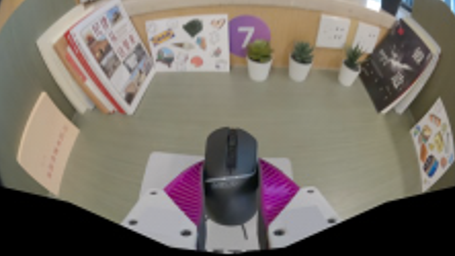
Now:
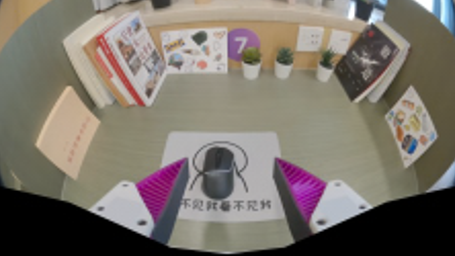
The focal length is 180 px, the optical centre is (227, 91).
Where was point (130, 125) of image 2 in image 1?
[108, 139]
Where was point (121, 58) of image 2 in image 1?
[91, 57]
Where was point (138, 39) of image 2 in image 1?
[116, 32]
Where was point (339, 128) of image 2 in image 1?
[365, 149]
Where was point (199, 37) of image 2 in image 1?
[193, 27]
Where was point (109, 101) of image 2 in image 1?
[89, 106]
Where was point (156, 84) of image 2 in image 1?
[140, 87]
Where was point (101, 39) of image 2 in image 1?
[68, 36]
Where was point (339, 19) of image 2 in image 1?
[366, 10]
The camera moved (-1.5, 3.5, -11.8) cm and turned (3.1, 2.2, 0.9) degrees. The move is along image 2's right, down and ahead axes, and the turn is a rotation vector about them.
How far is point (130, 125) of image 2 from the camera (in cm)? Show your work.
Same point in image 1: (108, 139)
Lens distortion: too large to triangulate
Estimated depth ≈ 42.5 cm
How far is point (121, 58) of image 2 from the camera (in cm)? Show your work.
Same point in image 1: (91, 57)
Lens distortion: too large to triangulate
Estimated depth ≈ 37.8 cm
